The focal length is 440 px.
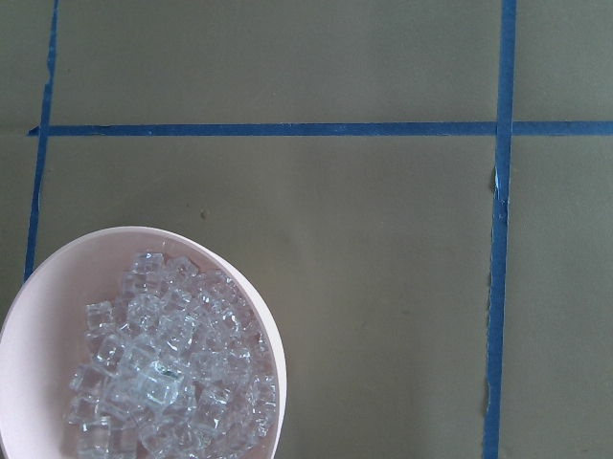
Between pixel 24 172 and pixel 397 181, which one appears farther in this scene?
pixel 24 172

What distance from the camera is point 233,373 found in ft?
1.03

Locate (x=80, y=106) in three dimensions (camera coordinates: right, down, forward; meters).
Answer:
(-0.212, -0.114, 0.413)

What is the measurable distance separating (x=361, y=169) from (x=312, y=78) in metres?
0.09

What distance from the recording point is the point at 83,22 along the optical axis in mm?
419

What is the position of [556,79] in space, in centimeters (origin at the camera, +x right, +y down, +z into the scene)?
(18.1, -10.8, 32.1)

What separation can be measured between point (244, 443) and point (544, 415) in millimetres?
210

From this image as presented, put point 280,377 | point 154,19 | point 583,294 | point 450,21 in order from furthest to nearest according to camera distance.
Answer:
point 154,19, point 450,21, point 583,294, point 280,377

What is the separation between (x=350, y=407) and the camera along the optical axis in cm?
33.8

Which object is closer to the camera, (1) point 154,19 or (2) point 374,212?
(2) point 374,212

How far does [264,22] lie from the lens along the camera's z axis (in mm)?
376

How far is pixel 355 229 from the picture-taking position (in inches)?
13.66

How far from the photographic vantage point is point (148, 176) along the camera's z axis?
1.286 ft

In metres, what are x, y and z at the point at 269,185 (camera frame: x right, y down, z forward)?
(-0.031, -0.035, 0.366)

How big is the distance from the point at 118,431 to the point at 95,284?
0.11 m

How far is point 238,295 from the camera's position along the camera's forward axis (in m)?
0.32

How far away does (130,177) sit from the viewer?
1.299 ft

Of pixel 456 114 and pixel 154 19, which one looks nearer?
pixel 456 114

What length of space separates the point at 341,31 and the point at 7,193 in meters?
0.35

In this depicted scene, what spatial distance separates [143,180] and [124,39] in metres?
0.13

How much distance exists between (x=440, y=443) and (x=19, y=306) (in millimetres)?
310

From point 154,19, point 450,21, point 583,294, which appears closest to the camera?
point 583,294

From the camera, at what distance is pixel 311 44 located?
0.36m
